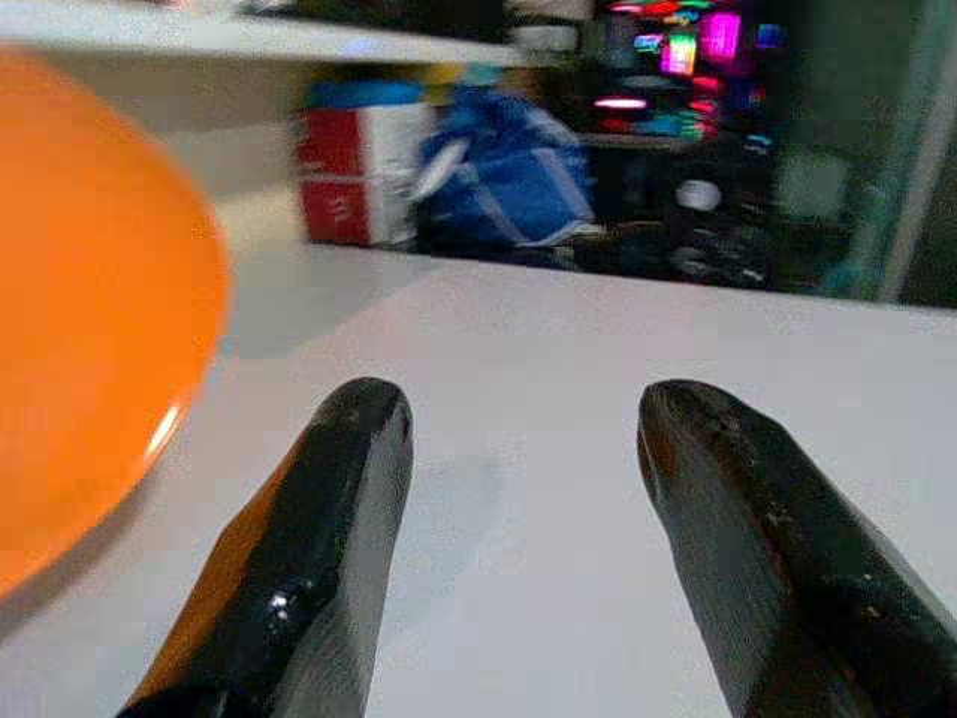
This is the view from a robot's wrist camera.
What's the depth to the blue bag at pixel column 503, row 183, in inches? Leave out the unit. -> 36.3
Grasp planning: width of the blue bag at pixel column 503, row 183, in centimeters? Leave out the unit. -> 26.0
